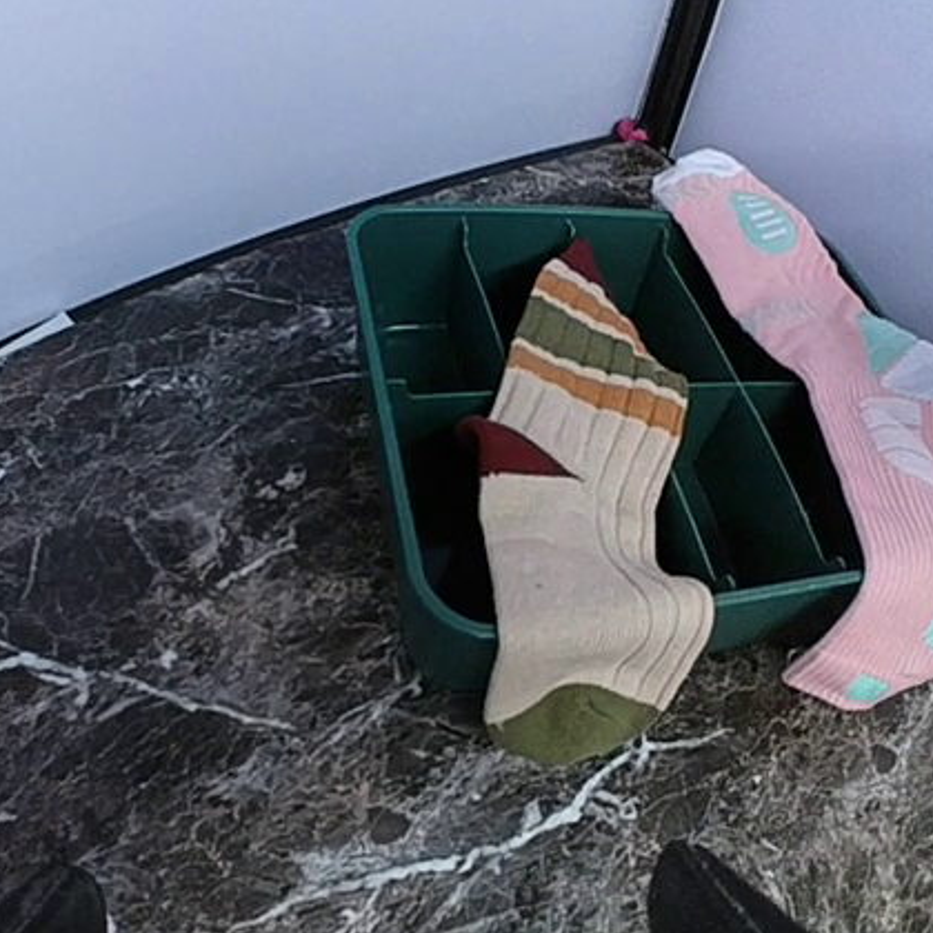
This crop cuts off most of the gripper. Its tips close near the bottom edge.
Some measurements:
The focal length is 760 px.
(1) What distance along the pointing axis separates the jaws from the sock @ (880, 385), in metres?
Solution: 0.263 m
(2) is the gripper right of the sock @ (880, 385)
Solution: No
